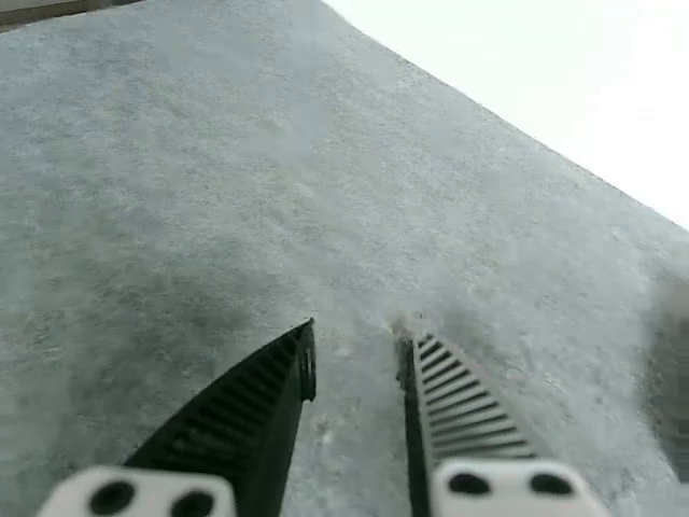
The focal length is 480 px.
Q: Out of pixel (619, 108) and pixel (295, 295), which one is the farther away?
A: Pixel (619, 108)
Q: I need to know: is pixel (447, 232) over 18 centimetres from the camera?
A: Yep
Q: How far away does pixel (378, 86) sit from the point where this was shot? (in cm)
A: 46 centimetres
Q: Give me the depth of pixel (565, 475). (in cm)
A: 8 centimetres
Q: How far are pixel (447, 232) and pixel (332, 59) from each other? (in cm)
A: 23 centimetres
